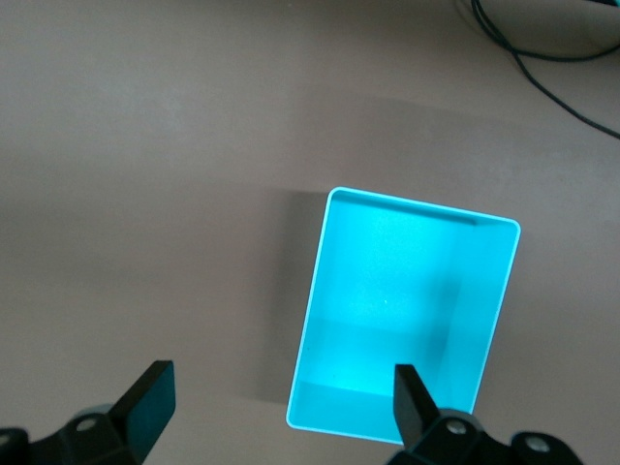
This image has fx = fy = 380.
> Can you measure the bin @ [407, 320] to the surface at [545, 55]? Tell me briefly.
Looks like 43.2 cm.
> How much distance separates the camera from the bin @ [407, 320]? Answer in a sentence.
Its depth is about 57.8 cm.
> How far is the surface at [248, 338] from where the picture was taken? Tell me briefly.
Depth: 57.6 cm.
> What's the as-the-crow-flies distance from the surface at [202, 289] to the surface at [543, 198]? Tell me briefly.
Estimated: 52.9 cm.
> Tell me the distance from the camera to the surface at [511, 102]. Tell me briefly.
Approximately 53.6 cm.
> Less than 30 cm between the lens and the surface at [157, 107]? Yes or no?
No.
